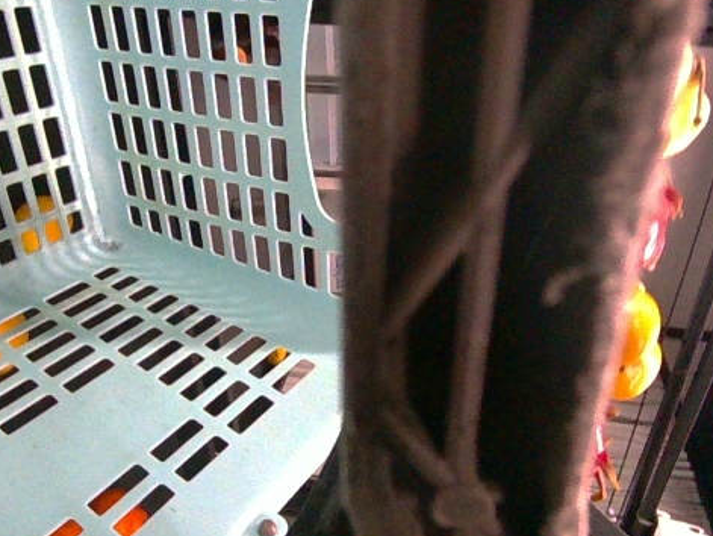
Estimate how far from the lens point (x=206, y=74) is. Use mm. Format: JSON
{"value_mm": 277}
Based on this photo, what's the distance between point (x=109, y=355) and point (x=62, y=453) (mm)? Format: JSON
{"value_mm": 55}
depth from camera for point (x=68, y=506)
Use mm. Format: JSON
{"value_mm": 224}
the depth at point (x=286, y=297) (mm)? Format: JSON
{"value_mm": 313}
